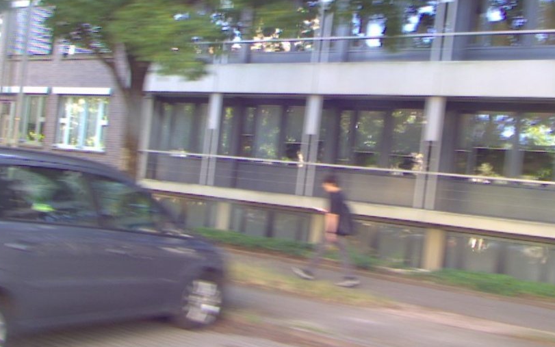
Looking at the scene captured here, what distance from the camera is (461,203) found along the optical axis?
18299 mm

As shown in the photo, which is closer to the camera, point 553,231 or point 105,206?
point 105,206

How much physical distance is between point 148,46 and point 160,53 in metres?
0.31

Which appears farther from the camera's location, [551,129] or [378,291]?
[551,129]

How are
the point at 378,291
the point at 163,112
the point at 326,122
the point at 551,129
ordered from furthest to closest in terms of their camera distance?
the point at 163,112, the point at 326,122, the point at 551,129, the point at 378,291

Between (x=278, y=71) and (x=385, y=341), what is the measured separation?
1443cm

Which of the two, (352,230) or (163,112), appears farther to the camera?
(163,112)

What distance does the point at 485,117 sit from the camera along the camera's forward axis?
59.7ft

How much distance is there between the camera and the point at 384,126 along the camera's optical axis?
19796 mm

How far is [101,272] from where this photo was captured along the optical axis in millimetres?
5787

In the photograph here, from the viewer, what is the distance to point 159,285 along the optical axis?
644 centimetres

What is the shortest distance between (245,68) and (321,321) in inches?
566

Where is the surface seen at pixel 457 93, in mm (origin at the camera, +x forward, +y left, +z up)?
(17335, -4632, 1963)

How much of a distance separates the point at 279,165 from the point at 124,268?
16011mm

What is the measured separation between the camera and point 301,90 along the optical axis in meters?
20.1

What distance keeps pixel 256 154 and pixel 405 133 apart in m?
5.26

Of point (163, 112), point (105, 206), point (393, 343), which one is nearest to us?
point (105, 206)

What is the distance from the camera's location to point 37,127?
2883cm

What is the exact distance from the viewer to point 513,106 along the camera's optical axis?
17829mm

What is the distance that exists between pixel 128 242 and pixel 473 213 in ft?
44.9

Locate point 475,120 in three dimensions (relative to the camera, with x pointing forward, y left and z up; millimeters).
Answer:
(18293, -5413, 1380)

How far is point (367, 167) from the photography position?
2278 centimetres

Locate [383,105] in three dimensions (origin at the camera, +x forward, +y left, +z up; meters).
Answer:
(19.92, -3.14, 1.93)
